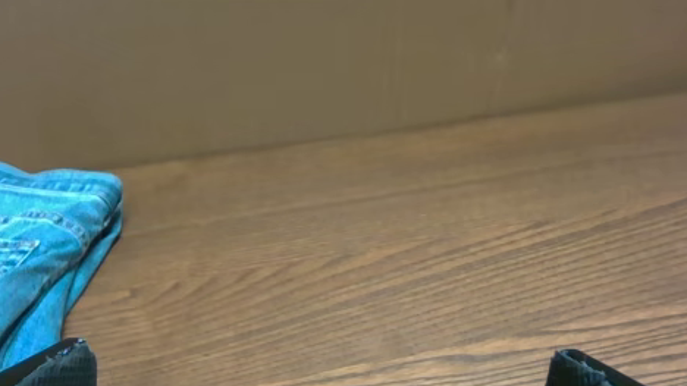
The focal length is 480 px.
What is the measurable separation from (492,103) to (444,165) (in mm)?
171

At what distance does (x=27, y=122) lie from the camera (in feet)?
1.788

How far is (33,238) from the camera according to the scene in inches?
14.18

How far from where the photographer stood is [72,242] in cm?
37.5

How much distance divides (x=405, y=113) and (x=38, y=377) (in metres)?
0.598

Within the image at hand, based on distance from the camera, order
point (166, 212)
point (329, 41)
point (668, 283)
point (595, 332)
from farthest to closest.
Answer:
point (329, 41) > point (166, 212) > point (668, 283) > point (595, 332)

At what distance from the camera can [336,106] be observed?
614 millimetres

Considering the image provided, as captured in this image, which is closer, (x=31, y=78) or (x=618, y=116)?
(x=31, y=78)

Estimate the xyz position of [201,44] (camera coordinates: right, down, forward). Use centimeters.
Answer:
(-16.1, -16.9, 53.7)

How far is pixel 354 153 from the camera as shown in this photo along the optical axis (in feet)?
1.957

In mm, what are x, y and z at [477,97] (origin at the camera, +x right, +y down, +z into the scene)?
(182, -130, 656)

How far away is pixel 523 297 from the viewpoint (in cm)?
35.8

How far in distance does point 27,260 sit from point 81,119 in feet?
0.879

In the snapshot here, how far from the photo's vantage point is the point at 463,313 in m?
0.346

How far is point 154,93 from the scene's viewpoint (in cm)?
55.7

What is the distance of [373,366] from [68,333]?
225 mm

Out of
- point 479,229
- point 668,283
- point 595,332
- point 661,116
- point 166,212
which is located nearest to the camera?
point 595,332

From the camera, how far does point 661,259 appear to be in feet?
1.277

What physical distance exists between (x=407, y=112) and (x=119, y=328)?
0.440 m

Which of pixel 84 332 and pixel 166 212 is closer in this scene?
pixel 84 332

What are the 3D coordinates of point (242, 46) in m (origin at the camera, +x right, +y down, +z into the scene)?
(-0.116, -0.170, 0.547)

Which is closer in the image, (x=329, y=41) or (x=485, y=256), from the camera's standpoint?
(x=485, y=256)

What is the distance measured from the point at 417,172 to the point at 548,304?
8.94 inches
